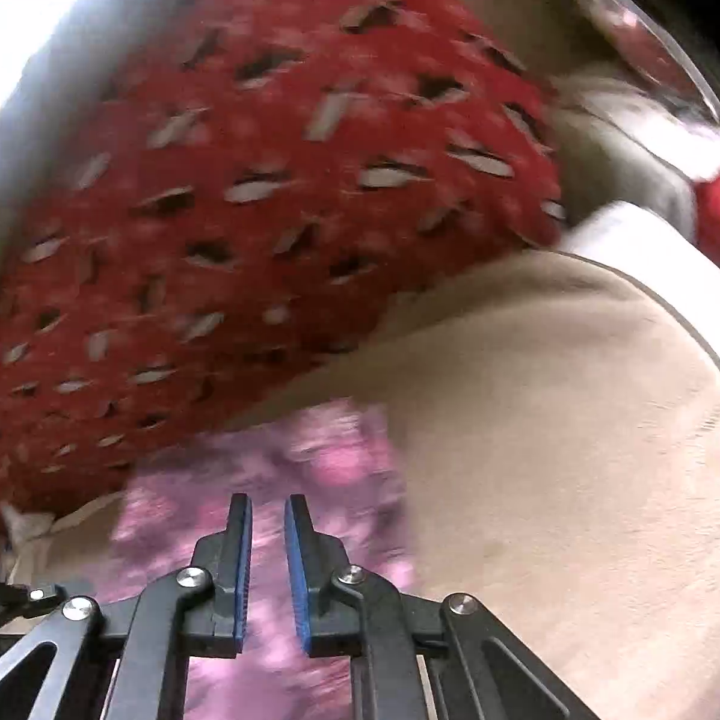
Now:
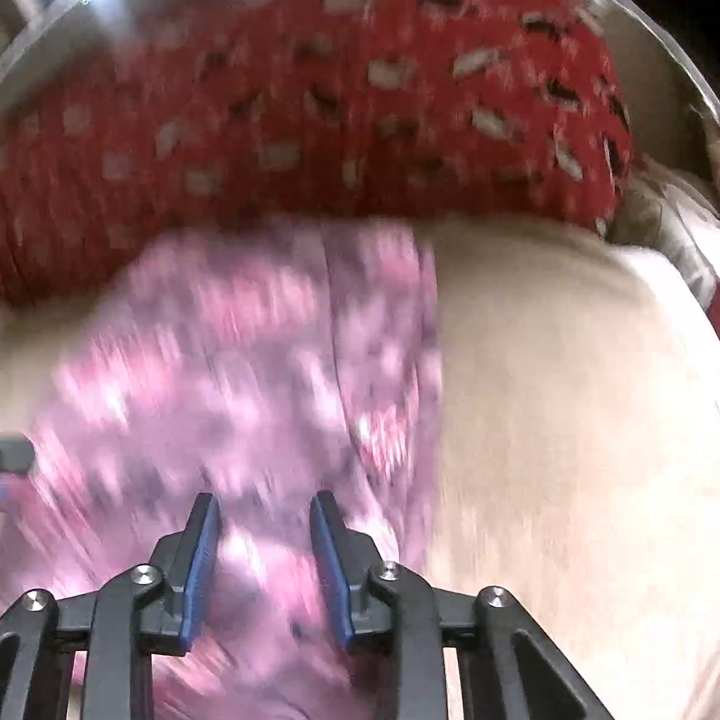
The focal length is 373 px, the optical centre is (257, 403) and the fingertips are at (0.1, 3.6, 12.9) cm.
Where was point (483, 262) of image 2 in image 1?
[433, 384]
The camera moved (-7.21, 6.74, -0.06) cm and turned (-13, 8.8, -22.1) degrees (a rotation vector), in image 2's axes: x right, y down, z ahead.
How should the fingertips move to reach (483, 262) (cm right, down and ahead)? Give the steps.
In image 1: (433, 384)
Lens distortion: too large to triangulate
Estimated depth ≈ 19.7 cm
Right of the camera ≈ 14.7 cm
Down from the camera ≈ -9.2 cm
From the fingertips = (right, down, depth) − fingertips = (14.7, -9.2, 19.7) − (0.1, 3.6, 12.9) = (14.6, -12.8, 6.8) cm
Between the fingers? no
